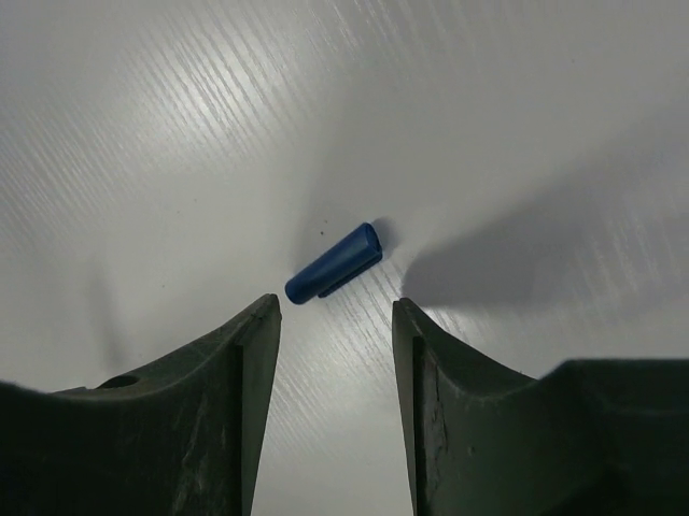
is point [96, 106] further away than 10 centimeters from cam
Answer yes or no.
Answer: Yes.
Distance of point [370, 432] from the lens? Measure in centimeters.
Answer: Approx. 18.4 centimeters.
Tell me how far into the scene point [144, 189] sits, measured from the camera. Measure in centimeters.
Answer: Approx. 16.7 centimeters.
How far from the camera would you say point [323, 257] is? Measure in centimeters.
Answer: Approx. 15.0 centimeters.
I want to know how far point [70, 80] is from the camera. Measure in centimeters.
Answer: Approx. 15.6 centimeters.
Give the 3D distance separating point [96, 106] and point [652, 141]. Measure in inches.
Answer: Approx. 7.3 inches.
